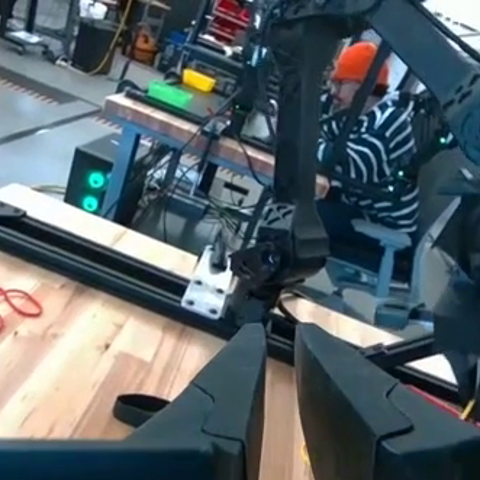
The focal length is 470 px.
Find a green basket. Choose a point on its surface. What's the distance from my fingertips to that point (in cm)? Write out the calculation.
Where the fingertips would meet: pixel (284, 347), depth ~ 11.0 cm
Green basket: pixel (166, 93), depth ~ 170.9 cm
Ahead = object depth - fingertip depth = 170.9 - 11.0 = 159.9 cm
Right of the fingertips ~ -28.2 cm
Down from the fingertips ~ -64.4 cm
Total distance = sqrt(ahead**2 + right**2 + down**2) = sqrt(159.9**2 + (-28.2)**2 + (-64.4)**2) = 174.7 cm
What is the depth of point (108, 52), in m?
5.31
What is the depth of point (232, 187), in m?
3.24
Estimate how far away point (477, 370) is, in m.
0.41
